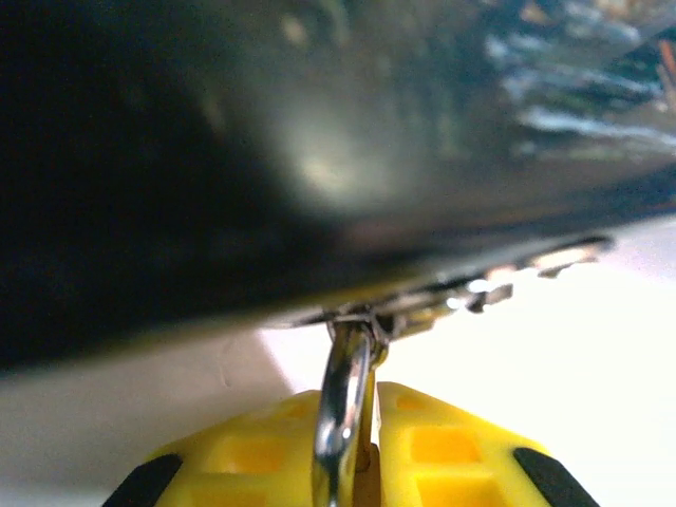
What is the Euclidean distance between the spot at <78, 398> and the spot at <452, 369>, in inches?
4.0 in

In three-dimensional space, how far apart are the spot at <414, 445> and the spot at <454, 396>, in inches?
2.6 in

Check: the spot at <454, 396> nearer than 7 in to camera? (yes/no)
yes

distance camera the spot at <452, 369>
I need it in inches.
5.1 in

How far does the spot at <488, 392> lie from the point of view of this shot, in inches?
5.4 in

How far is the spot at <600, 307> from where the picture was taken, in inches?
7.3 in

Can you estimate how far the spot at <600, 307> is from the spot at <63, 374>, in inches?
7.9 in

